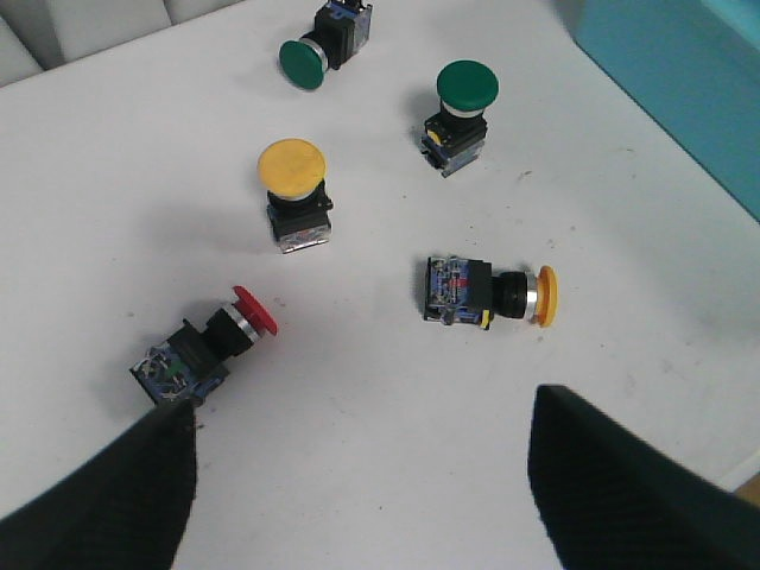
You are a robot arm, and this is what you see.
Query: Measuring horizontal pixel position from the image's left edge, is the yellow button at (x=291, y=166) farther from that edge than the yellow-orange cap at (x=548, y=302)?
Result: No
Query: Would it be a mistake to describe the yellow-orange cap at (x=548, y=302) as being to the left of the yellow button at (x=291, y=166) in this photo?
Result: Yes
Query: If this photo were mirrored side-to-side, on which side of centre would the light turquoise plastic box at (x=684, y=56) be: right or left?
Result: Left
